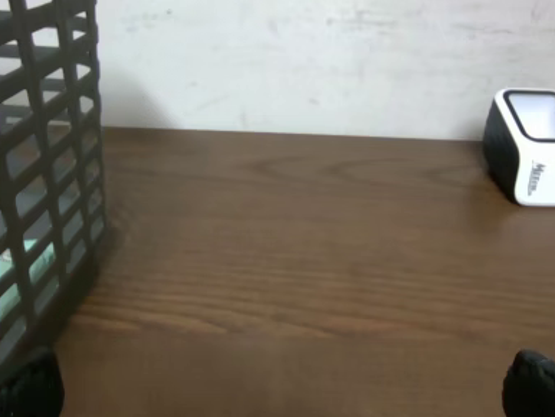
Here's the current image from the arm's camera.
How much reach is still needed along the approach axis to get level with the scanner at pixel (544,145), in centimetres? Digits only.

36.1

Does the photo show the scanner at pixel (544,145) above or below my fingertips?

above

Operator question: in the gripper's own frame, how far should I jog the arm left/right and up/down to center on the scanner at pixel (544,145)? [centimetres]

25.6 to the right, then 6.9 down

